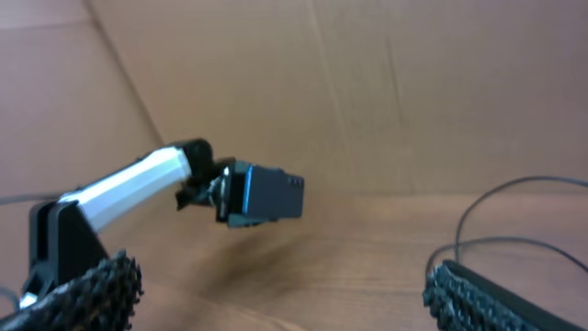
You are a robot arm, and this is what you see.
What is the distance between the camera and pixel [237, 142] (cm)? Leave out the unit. 89.6
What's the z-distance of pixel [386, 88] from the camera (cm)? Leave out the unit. 60.7
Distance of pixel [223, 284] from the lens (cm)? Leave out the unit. 67.1
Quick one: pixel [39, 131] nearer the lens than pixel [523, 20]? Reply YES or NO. NO
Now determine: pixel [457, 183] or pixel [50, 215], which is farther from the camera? pixel [457, 183]
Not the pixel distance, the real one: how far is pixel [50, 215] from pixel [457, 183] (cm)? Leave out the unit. 70.5
